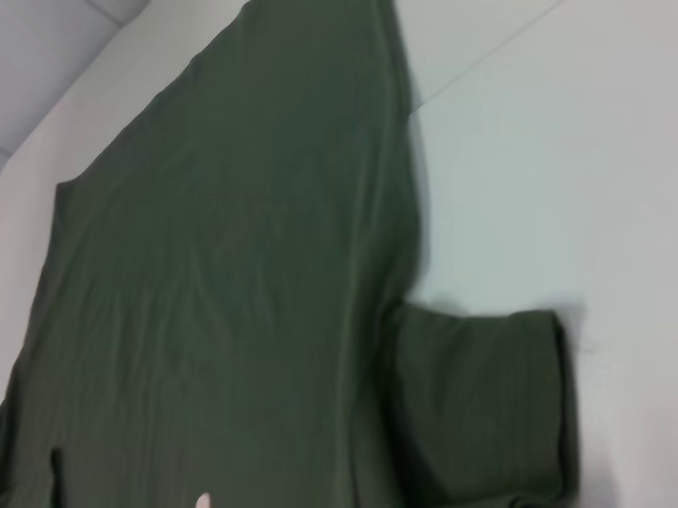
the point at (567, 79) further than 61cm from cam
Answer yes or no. No
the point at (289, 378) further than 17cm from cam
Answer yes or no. Yes
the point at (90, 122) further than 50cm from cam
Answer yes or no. Yes
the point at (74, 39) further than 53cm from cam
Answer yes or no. Yes
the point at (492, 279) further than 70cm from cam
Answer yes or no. No
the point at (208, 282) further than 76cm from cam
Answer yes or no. No
